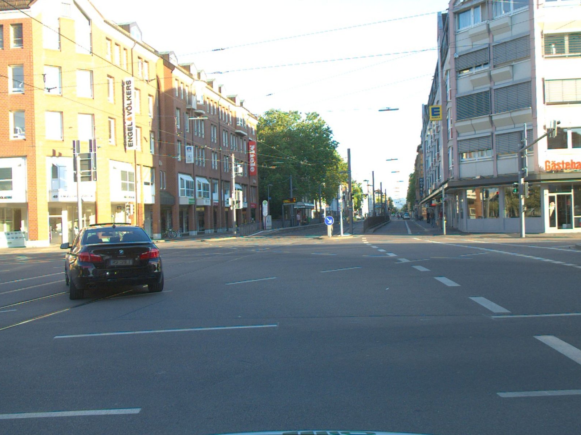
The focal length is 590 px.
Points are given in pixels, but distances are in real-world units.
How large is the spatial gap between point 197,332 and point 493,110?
37.2 metres

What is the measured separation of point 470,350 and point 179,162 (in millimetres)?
58219

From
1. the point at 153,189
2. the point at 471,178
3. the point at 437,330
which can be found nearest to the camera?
the point at 437,330

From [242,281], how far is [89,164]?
31741mm

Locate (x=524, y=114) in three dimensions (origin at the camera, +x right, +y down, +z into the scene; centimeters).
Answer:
(1567, -658, 3896)

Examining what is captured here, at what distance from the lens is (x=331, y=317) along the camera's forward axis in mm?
9024

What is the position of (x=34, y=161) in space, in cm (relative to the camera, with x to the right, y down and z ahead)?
(-1913, -400, 4409)

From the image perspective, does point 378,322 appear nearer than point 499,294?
Yes

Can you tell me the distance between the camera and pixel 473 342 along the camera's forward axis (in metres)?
7.07

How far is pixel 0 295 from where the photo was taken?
1392 cm

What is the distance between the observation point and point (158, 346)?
751cm

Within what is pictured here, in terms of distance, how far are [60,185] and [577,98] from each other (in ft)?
121

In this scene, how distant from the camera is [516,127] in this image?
39581 mm

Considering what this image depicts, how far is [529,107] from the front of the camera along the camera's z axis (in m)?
38.7

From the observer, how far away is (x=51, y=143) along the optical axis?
4428 cm

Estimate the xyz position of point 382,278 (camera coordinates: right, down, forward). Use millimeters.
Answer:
(2154, 1368, 13672)

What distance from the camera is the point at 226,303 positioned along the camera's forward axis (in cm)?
1092

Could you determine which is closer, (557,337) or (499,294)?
(557,337)

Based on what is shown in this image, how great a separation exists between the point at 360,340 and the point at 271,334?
1.28 metres

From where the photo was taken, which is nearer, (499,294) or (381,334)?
(381,334)

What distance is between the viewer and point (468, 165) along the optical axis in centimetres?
4290

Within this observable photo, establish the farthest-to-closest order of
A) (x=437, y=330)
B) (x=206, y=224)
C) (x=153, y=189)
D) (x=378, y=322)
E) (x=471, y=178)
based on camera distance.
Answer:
(x=206, y=224) → (x=153, y=189) → (x=471, y=178) → (x=378, y=322) → (x=437, y=330)

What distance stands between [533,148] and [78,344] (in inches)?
1432
